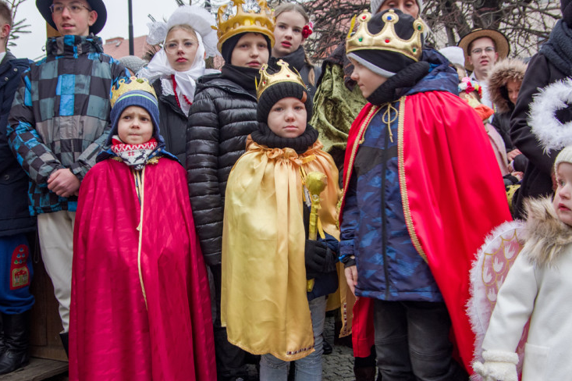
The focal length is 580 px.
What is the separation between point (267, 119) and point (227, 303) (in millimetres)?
1003

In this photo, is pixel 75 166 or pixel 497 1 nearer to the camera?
pixel 75 166

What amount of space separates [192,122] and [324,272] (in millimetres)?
1180

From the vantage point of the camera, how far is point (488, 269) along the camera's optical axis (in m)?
2.32

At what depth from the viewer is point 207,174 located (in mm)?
3307

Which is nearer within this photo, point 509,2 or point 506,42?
point 506,42

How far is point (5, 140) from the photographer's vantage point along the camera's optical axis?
157 inches

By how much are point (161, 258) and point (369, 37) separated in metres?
1.58

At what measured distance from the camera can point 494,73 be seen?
13.1ft

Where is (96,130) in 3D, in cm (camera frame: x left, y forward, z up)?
(124, 380, 39)

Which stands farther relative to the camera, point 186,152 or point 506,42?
point 506,42

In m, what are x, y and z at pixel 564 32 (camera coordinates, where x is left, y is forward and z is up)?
(-1.31, 2.76, 0.74)

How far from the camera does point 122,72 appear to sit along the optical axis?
3.96 metres

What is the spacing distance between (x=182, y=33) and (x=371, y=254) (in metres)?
2.40

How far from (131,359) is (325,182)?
1421 mm

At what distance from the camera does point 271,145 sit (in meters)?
3.11

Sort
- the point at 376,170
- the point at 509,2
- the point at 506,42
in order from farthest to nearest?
the point at 509,2 > the point at 506,42 > the point at 376,170

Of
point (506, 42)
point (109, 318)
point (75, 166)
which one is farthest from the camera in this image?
point (506, 42)

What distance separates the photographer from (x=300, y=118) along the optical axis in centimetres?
313

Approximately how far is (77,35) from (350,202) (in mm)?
2348

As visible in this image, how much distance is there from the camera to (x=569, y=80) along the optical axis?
2.55 m

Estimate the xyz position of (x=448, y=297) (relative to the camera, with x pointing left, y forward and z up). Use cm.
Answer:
(-67, 241, -44)

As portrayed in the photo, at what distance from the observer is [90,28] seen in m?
4.30
